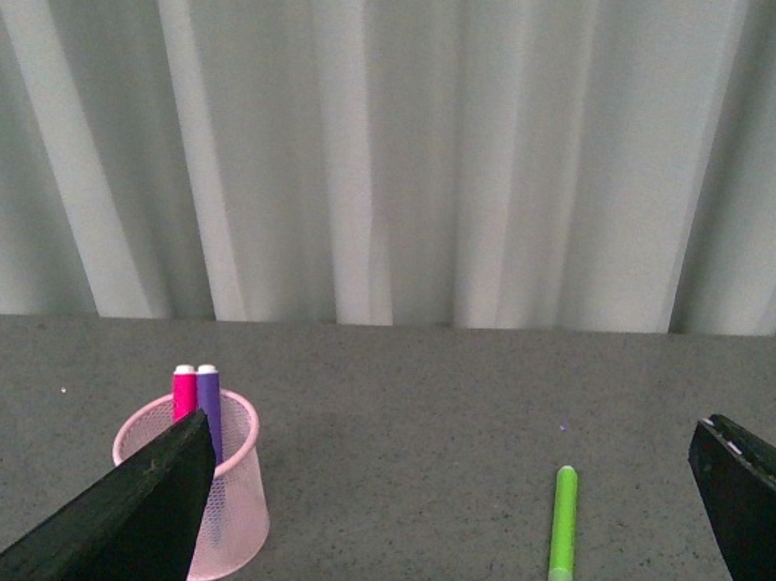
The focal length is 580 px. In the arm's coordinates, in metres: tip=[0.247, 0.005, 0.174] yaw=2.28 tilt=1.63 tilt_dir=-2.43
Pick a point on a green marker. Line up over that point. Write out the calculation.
Green marker: at (561, 548)
Spot straight below the gripper: below the image
Error right in the image: about 0.097 m
Error up in the image: about 0.194 m
Image right, in the arm's axes = (cos(yaw), sin(yaw)) = (cos(2.28), sin(2.28)) = (-0.651, 0.759)
Image up, in the arm's axes = (-sin(yaw), cos(yaw)) = (-0.759, -0.651)
Move = error right * image right + error up * image up = 0.097 * (-0.651, 0.759) + 0.194 * (-0.759, -0.651) = (-0.210, -0.053) m
New position = tip + move = (0.247, 0.005) + (-0.210, -0.053) = (0.037, -0.048) m
Length of the move = sqrt((-0.210)^2 + (-0.053)^2) = 0.217 m
Lined up already (within 0.02 m)? 0.217 >= 0.02, so no
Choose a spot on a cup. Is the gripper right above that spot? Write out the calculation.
Cup: at (227, 505)
Spot straight below the gripper: below the image
Error right in the image: about -0.117 m
Error up in the image: about 0.180 m
Image right, in the arm's axes = (cos(yaw), sin(yaw)) = (cos(2.28), sin(2.28)) = (-0.651, 0.759)
Image up, in the arm's axes = (-sin(yaw), cos(yaw)) = (-0.759, -0.651)
Move = error right * image right + error up * image up = -0.117 * (-0.651, 0.759) + 0.180 * (-0.759, -0.651) = (-0.060, -0.206) m
New position = tip + move = (0.247, 0.005) + (-0.060, -0.206) = (0.187, -0.201) m
Length of the move = sqrt((-0.060)^2 + (-0.206)^2) = 0.215 m
Lined up (within 0.02 m)? 0.215 >= 0.02, so no
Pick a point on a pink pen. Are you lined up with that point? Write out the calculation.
Pink pen: at (186, 393)
Spot straight below the gripper: below the image
Error right in the image: about -0.149 m
Error up in the image: about 0.230 m
Image right, in the arm's axes = (cos(yaw), sin(yaw)) = (cos(2.28), sin(2.28)) = (-0.651, 0.759)
Image up, in the arm's axes = (-sin(yaw), cos(yaw)) = (-0.759, -0.651)
Move = error right * image right + error up * image up = -0.149 * (-0.651, 0.759) + 0.230 * (-0.759, -0.651) = (-0.078, -0.263) m
New position = tip + move = (0.247, 0.005) + (-0.078, -0.263) = (0.169, -0.258) m
Length of the move = sqrt((-0.078)^2 + (-0.263)^2) = 0.274 m
Lined up (within 0.02 m)? 0.274 >= 0.02, so no
